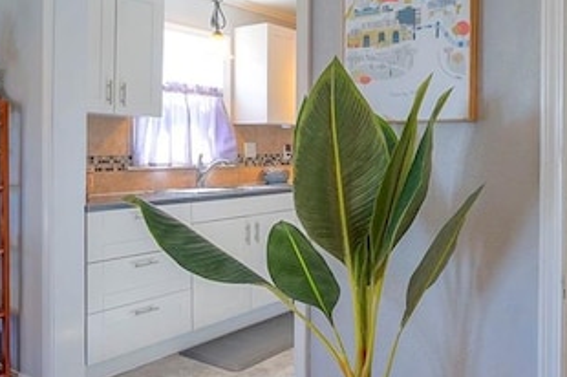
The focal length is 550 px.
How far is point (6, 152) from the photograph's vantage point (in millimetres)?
3252

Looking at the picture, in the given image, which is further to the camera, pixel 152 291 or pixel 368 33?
pixel 152 291

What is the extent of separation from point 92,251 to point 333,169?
241cm

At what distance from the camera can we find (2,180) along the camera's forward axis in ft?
10.7

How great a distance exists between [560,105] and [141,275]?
2751mm

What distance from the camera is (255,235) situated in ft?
13.6

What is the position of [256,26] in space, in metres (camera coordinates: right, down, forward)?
(-0.19, -1.33, 4.60)

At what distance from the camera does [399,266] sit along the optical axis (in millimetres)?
1657

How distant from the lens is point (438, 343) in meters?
1.57

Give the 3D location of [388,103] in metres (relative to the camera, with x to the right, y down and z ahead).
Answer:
(0.32, -0.26, 1.63)

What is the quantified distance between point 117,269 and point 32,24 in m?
1.37

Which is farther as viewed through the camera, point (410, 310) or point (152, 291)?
point (152, 291)

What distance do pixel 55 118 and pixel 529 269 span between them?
2459mm

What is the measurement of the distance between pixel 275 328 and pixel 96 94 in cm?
197

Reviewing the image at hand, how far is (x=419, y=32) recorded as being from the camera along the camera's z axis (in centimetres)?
155

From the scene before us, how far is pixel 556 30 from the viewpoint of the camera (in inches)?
50.7

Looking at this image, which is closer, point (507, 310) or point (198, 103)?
point (507, 310)

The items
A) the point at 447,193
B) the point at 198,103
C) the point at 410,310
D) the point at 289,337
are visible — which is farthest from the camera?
the point at 198,103

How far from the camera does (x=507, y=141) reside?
4.64 feet

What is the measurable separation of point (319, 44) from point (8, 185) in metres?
2.13

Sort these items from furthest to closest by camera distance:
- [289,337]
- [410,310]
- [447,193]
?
[289,337], [447,193], [410,310]

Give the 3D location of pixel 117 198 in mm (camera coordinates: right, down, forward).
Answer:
(-1040, 59, 3913)

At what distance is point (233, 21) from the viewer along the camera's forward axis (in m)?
4.79
